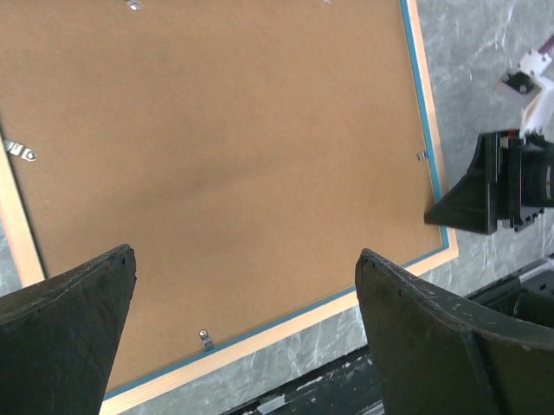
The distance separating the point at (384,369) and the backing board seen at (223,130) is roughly 258mm.
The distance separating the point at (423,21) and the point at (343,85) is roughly 156mm.
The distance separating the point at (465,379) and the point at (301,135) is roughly 319mm.
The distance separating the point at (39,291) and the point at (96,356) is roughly 31mm.
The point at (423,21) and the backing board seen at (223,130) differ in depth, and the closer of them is the backing board seen at (223,130).
